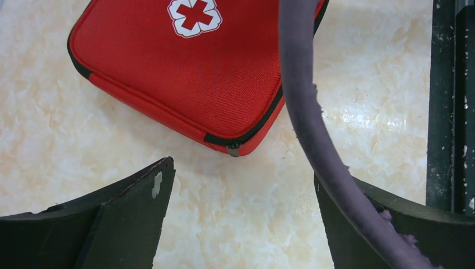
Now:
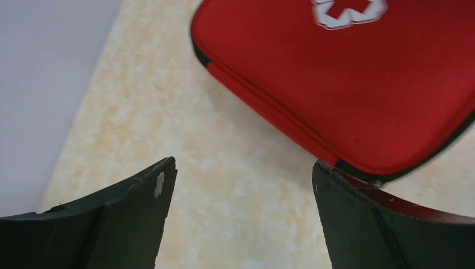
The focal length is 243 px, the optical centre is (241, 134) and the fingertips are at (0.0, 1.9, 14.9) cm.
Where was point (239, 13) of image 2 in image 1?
[112, 30]
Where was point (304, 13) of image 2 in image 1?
[166, 26]
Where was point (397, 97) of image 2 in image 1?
[238, 79]
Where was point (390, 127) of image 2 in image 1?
[237, 101]
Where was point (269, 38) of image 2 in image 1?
[140, 48]
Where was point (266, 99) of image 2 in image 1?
[144, 97]
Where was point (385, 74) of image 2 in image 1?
[228, 65]
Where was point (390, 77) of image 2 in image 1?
[231, 66]
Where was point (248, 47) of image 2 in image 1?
[124, 57]
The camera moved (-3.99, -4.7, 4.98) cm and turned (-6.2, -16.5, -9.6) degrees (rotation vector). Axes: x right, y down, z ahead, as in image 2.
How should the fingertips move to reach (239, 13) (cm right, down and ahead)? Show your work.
Same point in image 1: (112, 30)
Lens distortion: small
Corrected for the turn = (112, 30) rotated by (6.2, 16.5, 9.6) degrees = (207, -5)
Disparity in x = 207 - 239 = -32 px
Pixels from centre = 207 - 241 = -34 px
Depth = (focal length * move right - pixels from centre * move ahead) / disparity = (243 * (-3.99) - (-34) * 4.98) / (-32) = (-969.57 - (-169.32)) / (-32) = -800.25 / (-32) = 25.0 cm
Right of the camera ≈ -0.2 cm
Down from the camera ≈ -12.6 cm
From the fingertips = (right, down, depth) - fingertips = (-0.2, -12.6, 25.0) - (0.0, 1.9, 14.9) = (-0.2, -14.5, 10.1) cm
Is that point where the fingertips would close? no
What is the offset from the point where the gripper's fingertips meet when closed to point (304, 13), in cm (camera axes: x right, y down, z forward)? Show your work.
Same point in image 1: (166, 26)
Lens distortion: small
Corrected for the turn = (166, 26) rotated by (6.2, 16.5, 9.6) degrees = (257, -8)
Disparity in x = 257 - 304 = -47 px
Pixels from centre = 257 - 241 = 16 px
Depth = (focal length * move right - pixels from centre * move ahead) / disparity = (243 * (-3.99) - 16 * 4.98) / (-47) = (-969.57 - 79.68) / (-47) = -1049.25 / (-47) = 22.3 cm
Right of the camera ≈ 5.9 cm
Down from the camera ≈ -11.2 cm
From the fingertips = (right, down, depth) - fingertips = (5.9, -11.2, 22.3) - (0.0, 1.9, 14.9) = (5.9, -13.1, 7.4) cm
Is that point where the fingertips would close? no
